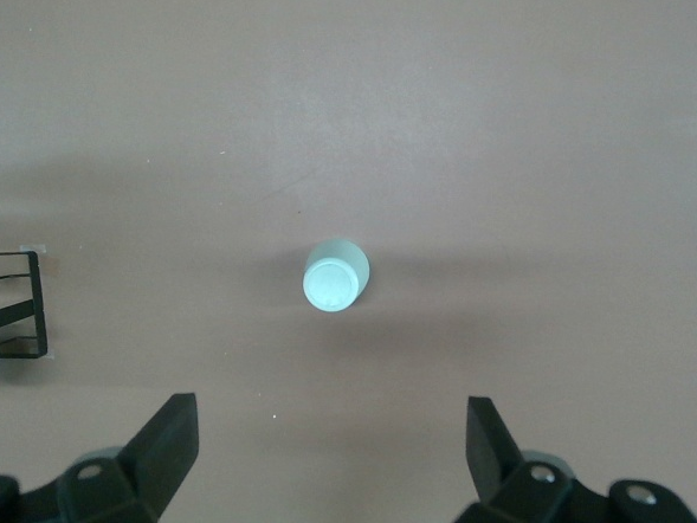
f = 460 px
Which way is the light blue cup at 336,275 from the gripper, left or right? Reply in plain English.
It's left for the light blue cup at 336,275.
